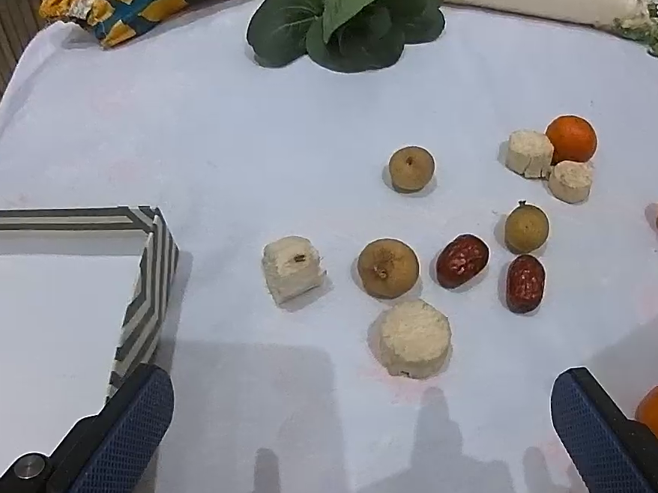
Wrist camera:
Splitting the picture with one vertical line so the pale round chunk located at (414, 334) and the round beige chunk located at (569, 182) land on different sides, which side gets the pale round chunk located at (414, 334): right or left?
left
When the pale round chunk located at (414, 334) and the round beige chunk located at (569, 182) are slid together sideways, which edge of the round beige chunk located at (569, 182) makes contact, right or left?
left
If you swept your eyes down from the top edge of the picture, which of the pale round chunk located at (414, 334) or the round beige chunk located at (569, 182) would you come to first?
the round beige chunk
